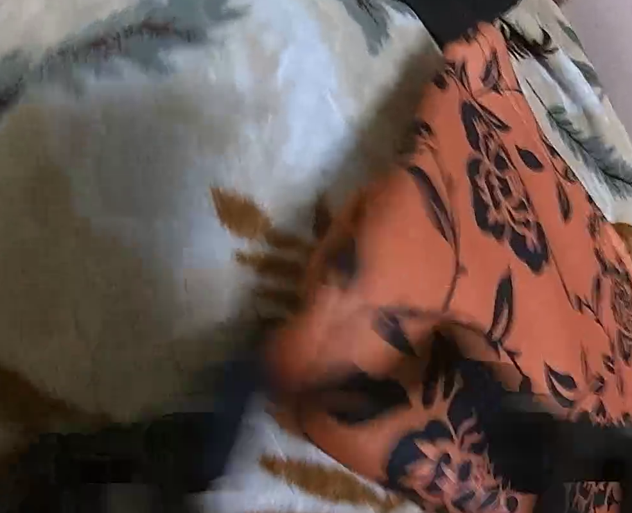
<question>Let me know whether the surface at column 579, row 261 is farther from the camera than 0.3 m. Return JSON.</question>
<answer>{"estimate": false}</answer>
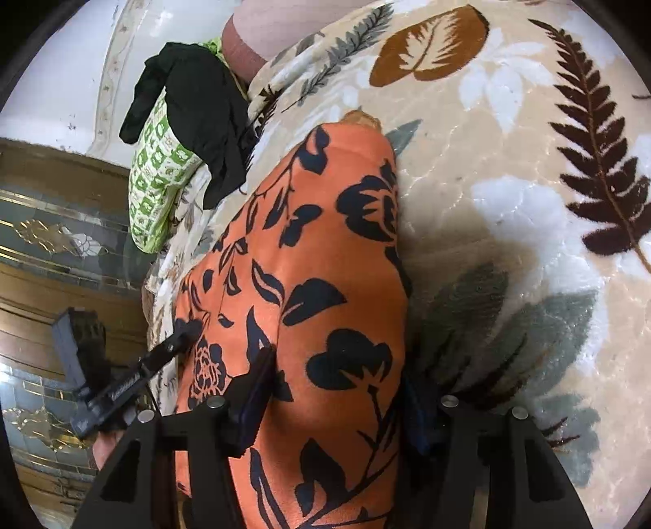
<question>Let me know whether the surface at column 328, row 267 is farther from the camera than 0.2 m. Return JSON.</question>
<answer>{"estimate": false}</answer>
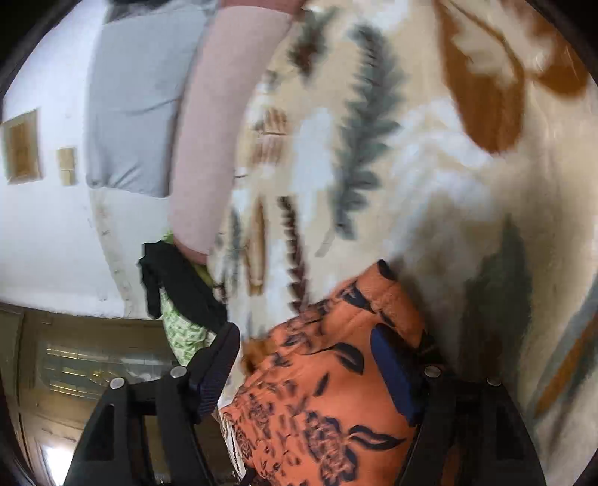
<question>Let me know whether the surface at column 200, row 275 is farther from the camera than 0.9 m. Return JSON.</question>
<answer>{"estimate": false}</answer>
